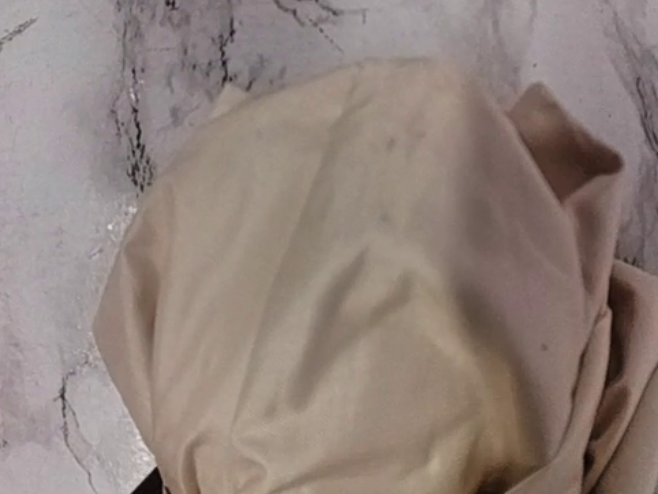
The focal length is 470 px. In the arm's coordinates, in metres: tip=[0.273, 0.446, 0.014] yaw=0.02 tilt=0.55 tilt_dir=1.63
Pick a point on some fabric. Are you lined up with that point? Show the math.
Fabric: pixel (377, 341)
Spot straight below the gripper: (346, 457)
Error right in the image: about 0.005 m
Error up in the image: about 0.033 m
Image right, in the arm's axes = (cos(yaw), sin(yaw)) = (cos(0.02), sin(0.02)) = (1.000, 0.020)
Image up, in the arm's axes = (-sin(yaw), cos(yaw)) = (-0.020, 1.000)
Move = error right * image right + error up * image up = 0.005 * (1.000, 0.020) + 0.033 * (-0.020, 1.000) = (0.004, 0.033) m
Goal = tip + move = (0.273, 0.446) + (0.004, 0.033) = (0.277, 0.479) m
Distance to move = sqrt(0.004^2 + 0.033^2) = 0.033 m
Lined up (within 0.02 m)? 0.033 >= 0.02, so no
